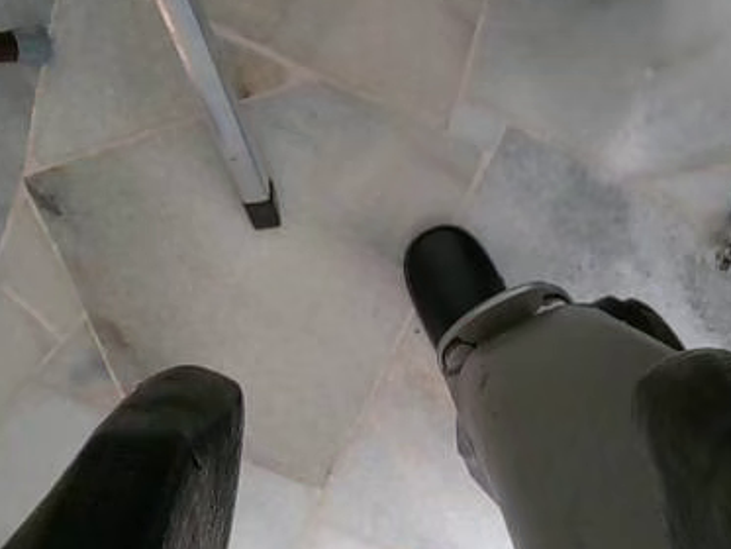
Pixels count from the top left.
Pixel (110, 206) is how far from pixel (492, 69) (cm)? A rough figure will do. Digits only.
31
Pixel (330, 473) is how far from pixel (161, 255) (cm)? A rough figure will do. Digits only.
22
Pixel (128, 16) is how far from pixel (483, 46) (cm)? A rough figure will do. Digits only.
26
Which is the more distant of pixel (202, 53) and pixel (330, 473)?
pixel (330, 473)
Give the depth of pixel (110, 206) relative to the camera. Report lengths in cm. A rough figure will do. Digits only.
62
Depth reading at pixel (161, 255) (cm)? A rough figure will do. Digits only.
62
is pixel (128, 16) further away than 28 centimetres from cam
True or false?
true
